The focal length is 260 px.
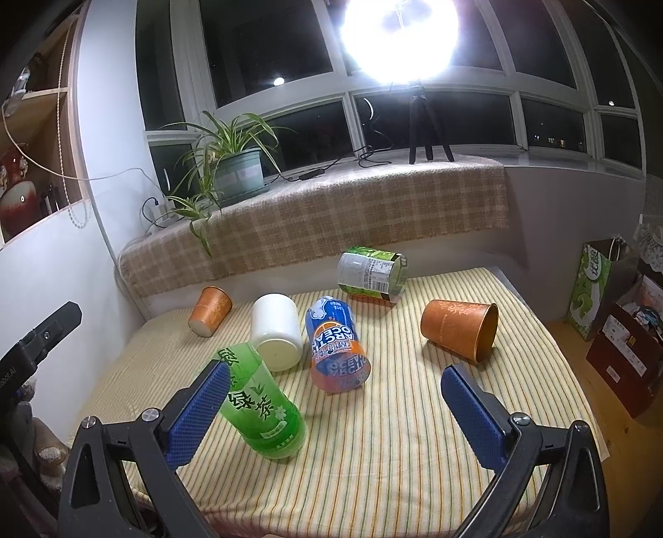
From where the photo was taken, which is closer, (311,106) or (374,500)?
(374,500)

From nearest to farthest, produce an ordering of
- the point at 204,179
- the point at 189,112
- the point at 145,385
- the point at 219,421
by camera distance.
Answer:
1. the point at 219,421
2. the point at 145,385
3. the point at 204,179
4. the point at 189,112

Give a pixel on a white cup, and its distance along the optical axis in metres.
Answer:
(277, 331), 0.305 metres

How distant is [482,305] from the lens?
253 mm

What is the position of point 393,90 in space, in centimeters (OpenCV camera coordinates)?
(27.5, -89.5, 88.2)

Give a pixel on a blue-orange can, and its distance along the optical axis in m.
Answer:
(335, 345), 0.268 m

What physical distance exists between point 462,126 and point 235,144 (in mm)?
1078

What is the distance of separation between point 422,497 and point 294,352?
8.97 inches

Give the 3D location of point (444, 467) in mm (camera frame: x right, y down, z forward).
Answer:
(102, 165, 173)

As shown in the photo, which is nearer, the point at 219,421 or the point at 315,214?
the point at 219,421

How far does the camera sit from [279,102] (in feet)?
3.06

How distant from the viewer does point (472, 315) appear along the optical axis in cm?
24.9

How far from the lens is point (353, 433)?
0.761 ft

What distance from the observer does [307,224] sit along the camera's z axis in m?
0.45

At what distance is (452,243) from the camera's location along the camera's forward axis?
0.46 m

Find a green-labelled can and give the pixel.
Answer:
(371, 276)

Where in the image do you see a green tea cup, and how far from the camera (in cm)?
[259, 408], 17.9 cm

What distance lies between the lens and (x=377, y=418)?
0.24m

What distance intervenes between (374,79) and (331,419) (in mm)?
1248

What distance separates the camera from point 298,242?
0.47 m

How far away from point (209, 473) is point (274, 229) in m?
0.41
